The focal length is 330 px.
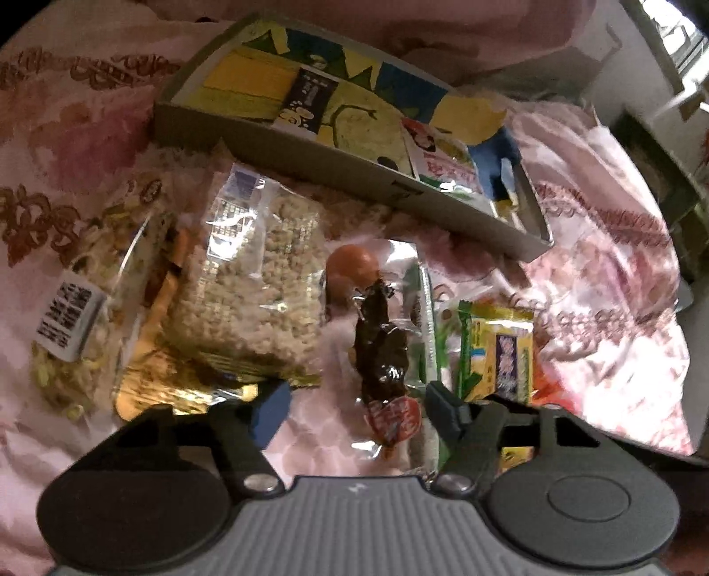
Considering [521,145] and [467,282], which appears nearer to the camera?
[467,282]

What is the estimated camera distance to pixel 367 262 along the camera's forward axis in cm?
18.5

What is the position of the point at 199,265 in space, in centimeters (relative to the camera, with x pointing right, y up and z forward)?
(-6.7, 1.7, 12.6)

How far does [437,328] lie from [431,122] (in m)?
0.270

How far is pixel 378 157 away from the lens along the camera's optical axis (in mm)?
261

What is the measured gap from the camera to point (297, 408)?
5.90 inches

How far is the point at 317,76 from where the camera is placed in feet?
0.911

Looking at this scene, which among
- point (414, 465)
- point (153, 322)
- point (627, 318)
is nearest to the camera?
point (153, 322)

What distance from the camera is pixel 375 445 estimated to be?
15.4cm

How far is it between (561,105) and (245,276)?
722 mm

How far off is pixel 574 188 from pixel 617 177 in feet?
0.472

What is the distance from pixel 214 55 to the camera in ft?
0.690

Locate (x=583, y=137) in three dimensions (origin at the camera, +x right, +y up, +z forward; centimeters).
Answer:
(41.9, 31.6, 44.4)

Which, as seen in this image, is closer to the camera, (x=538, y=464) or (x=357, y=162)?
(x=538, y=464)

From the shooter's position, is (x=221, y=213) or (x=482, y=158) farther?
(x=482, y=158)

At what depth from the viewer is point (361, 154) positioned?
0.828 feet

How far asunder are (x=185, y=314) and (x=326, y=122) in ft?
0.712

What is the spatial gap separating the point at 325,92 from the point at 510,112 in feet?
1.132

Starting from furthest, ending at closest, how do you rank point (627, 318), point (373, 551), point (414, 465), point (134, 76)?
point (627, 318) → point (134, 76) → point (414, 465) → point (373, 551)

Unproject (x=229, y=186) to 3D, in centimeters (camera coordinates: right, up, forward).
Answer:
(-6.4, 5.9, 14.6)

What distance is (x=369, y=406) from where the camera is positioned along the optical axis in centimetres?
15.6

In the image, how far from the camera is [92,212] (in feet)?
0.438

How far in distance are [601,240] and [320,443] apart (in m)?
0.422
